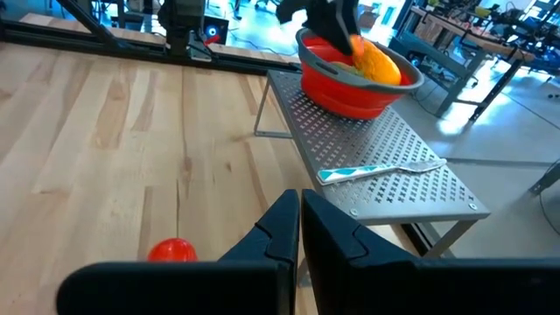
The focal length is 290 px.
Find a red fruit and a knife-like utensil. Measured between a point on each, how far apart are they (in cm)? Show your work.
Red fruit: pixel (173, 249), depth ≈ 30.5 cm
Knife-like utensil: pixel (329, 176), depth ≈ 30.0 cm
Offset across the image ≈ 18.4 cm
Depth offset = 30.5 - 30.0 = 0.5 cm
Straight-line distance = sqrt(offset across the image^2 + depth offset^2) = sqrt(18.4^2 + 0.5^2) = 18.4 cm
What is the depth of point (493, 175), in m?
2.549
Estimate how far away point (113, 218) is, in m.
0.358
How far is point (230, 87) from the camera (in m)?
0.698
